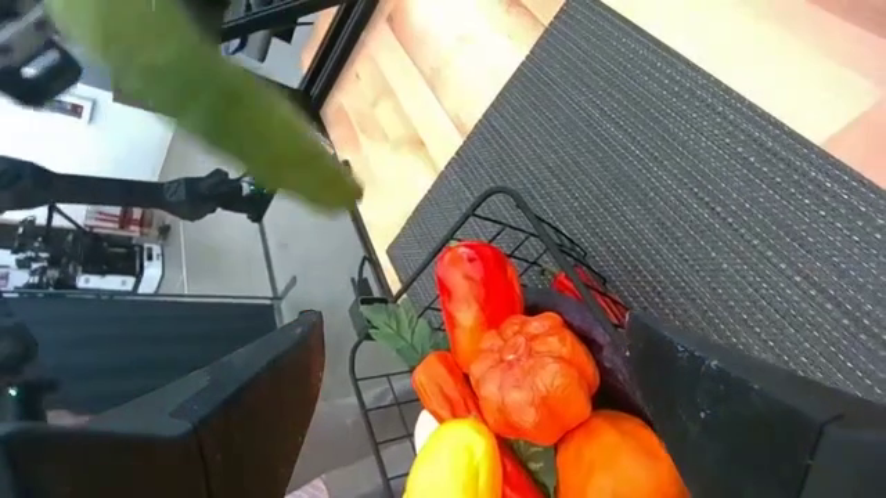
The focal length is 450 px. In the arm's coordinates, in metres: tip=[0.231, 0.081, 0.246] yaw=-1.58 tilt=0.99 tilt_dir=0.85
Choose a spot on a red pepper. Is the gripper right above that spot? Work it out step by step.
Red pepper: at (478, 281)
Going straight down, the gripper lands at: (770, 340)
Error right in the picture: about -0.131 m
Error up in the picture: about 0.040 m
Picture right, in the arm's axes = (cos(yaw), sin(yaw)) = (cos(-1.58), sin(-1.58)) = (-0.009, -1.000)
Picture up, in the arm's axes = (-sin(yaw), cos(yaw)) = (1.000, -0.009)
Move = error right * picture right + error up * picture up = -0.131 * (-0.009, -1.000) + 0.040 * (1.000, -0.009) = (0.041, 0.131) m
New position = tip + move = (0.231, 0.081) + (0.041, 0.131) = (0.272, 0.212) m
Distance to move = sqrt(0.041^2 + 0.131^2) = 0.137 m
Lined up (within 0.02 m)? 0.137 >= 0.02, so no
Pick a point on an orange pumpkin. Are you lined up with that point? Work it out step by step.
Orange pumpkin: at (533, 368)
Going straight down, the gripper lands at: (770, 340)
Error right in the picture: about -0.088 m
Error up in the picture: about -0.016 m
Picture right, in the arm's axes = (cos(yaw), sin(yaw)) = (cos(-1.58), sin(-1.58)) = (-0.009, -1.000)
Picture up, in the arm's axes = (-sin(yaw), cos(yaw)) = (1.000, -0.009)
Move = error right * picture right + error up * picture up = -0.088 * (-0.009, -1.000) + (-0.016) * (1.000, -0.009) = (-0.015, 0.088) m
New position = tip + move = (0.231, 0.081) + (-0.015, 0.088) = (0.216, 0.169) m
Distance to move = sqrt((-0.015)^2 + 0.088^2) = 0.089 m
Lined up (within 0.02 m)? 0.089 >= 0.02, so no
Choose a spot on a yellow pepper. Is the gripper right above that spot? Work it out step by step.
Yellow pepper: at (457, 465)
Going straight down, the gripper lands at: (770, 340)
Error right in the picture: about -0.120 m
Error up in the picture: about -0.070 m
Picture right, in the arm's axes = (cos(yaw), sin(yaw)) = (cos(-1.58), sin(-1.58)) = (-0.009, -1.000)
Picture up, in the arm's axes = (-sin(yaw), cos(yaw)) = (1.000, -0.009)
Move = error right * picture right + error up * picture up = -0.120 * (-0.009, -1.000) + (-0.070) * (1.000, -0.009) = (-0.069, 0.121) m
New position = tip + move = (0.231, 0.081) + (-0.069, 0.121) = (0.162, 0.202) m
Distance to move = sqrt((-0.069)^2 + 0.121^2) = 0.139 m
Lined up (within 0.02 m)? 0.139 >= 0.02, so no
